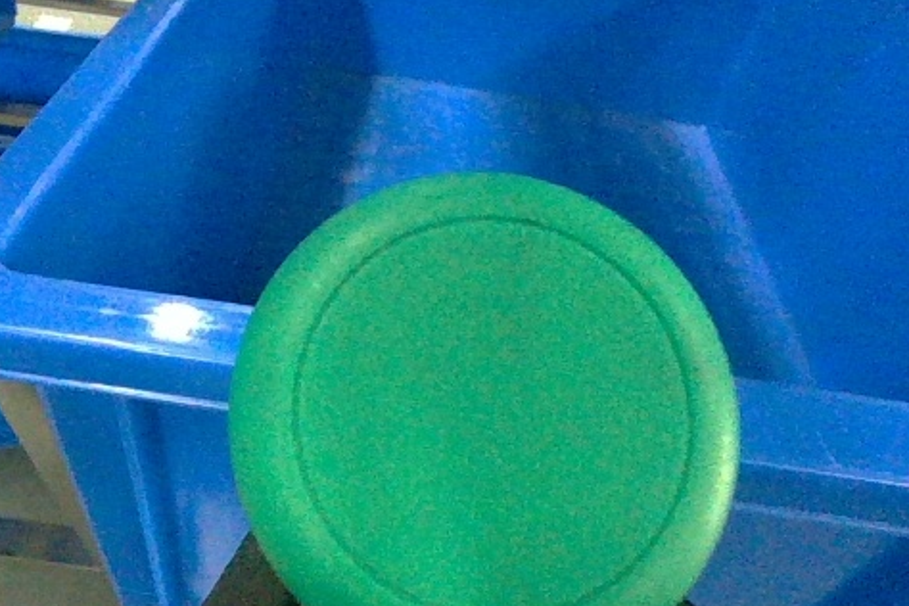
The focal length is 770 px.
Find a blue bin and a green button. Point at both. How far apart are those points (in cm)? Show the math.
Blue bin: pixel (785, 31), depth ≈ 51.0 cm
Green button: pixel (486, 428), depth ≈ 6.3 cm
Gap across the image ≈ 33.8 cm
Depth gap = 51.0 - 6.3 = 44.7 cm
Distance = √(gap across the image² + depth gap²) = √(33.8² + 44.7²) = 56.0 cm
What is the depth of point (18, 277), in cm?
16.0
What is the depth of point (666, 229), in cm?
50.6
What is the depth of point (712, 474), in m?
0.06
